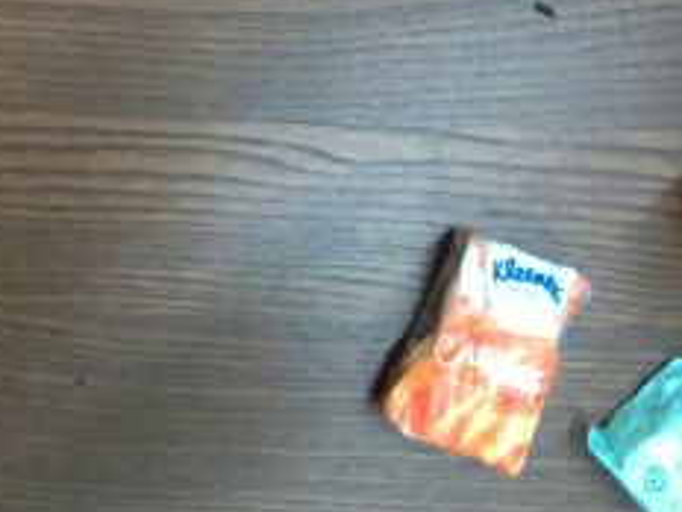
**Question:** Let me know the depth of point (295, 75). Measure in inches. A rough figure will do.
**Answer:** 14in

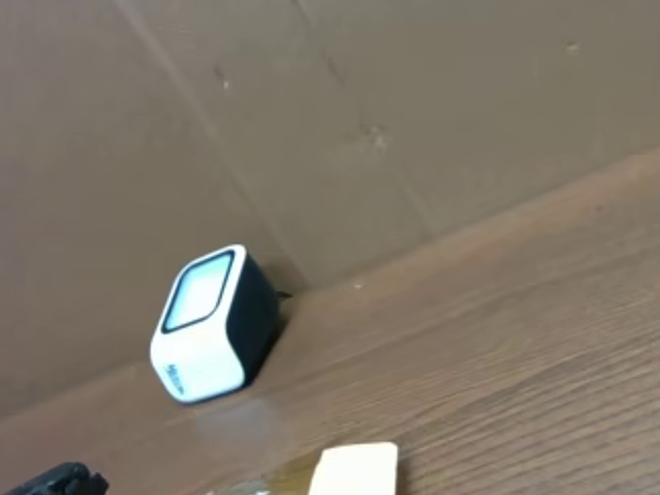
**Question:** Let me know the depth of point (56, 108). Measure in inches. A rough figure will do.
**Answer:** 27in

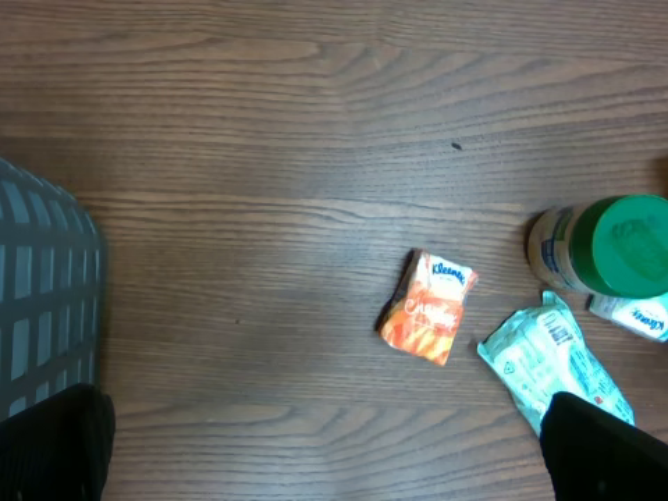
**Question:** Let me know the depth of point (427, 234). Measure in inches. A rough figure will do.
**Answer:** 14in

